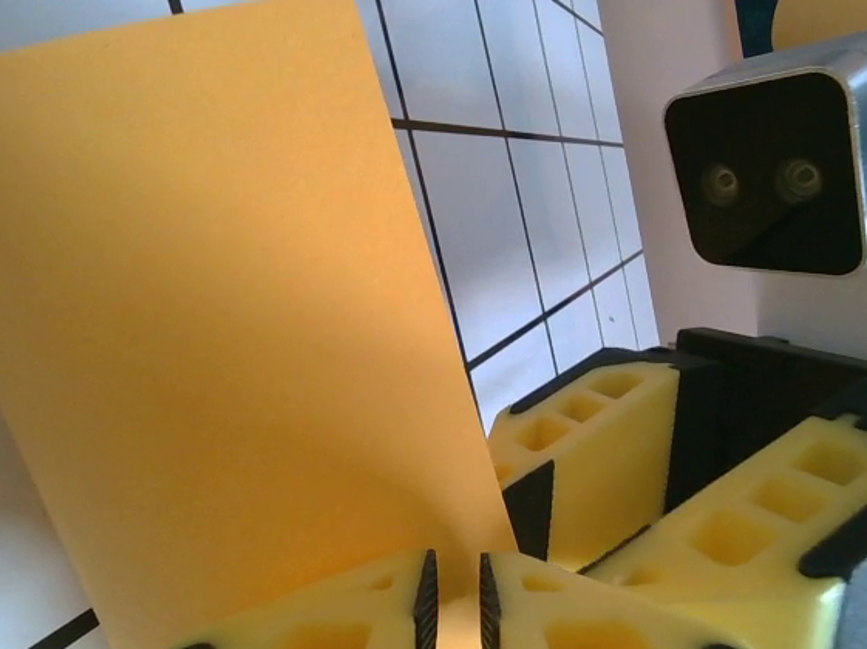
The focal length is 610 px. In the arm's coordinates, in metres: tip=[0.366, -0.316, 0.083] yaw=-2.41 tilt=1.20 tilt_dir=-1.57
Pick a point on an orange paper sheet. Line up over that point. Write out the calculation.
Orange paper sheet: at (207, 325)
Going straight down, the gripper lands at: (158, 567)
Gap right in the picture ≈ -0.034 m (measured in the arm's xy plane; from this camera angle, the point appears right of the landing spot)
Gap up in the picture ≈ 0.034 m
Picture right, in the arm's axes = (cos(yaw), sin(yaw)) = (cos(-2.41), sin(-2.41)) = (-0.744, -0.668)
Picture up, in the arm's axes = (-sin(yaw), cos(yaw)) = (0.668, -0.744)
Move = gap right * picture right + gap up * picture up = -0.034 * (-0.744, -0.668) + 0.034 * (0.668, -0.744) = (0.048, -0.003) m
Goal = tip + move = (0.366, -0.316) + (0.048, -0.003) = (0.414, -0.319) m
Distance to move = sqrt(0.048^2 + (-0.003)^2) = 0.048 m
Already lined up (within 0.02 m)? 0.048 >= 0.02, so no
